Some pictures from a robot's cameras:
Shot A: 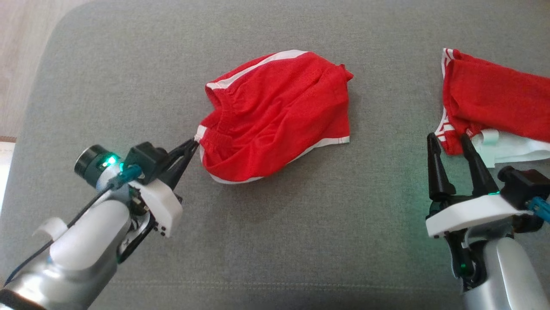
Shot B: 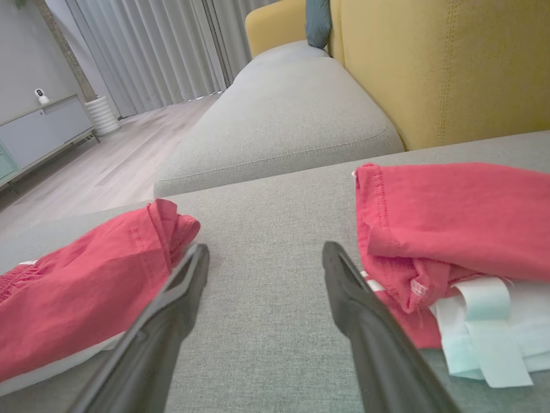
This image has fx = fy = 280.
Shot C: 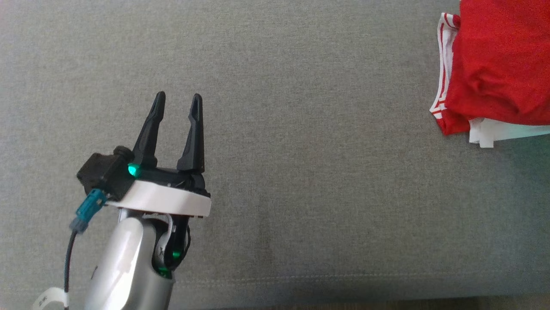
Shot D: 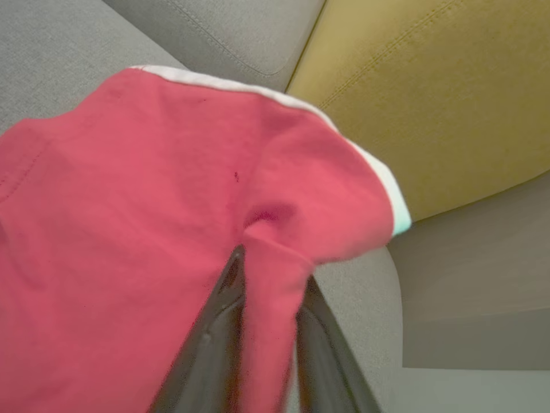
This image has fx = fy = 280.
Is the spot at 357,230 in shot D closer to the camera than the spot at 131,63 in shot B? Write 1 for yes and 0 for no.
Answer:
1
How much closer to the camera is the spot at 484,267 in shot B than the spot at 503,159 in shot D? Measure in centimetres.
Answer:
22 centimetres
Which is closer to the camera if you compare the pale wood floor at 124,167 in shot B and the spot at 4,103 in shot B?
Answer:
the pale wood floor at 124,167 in shot B
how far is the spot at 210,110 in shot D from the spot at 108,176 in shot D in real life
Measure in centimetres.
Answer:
5 centimetres
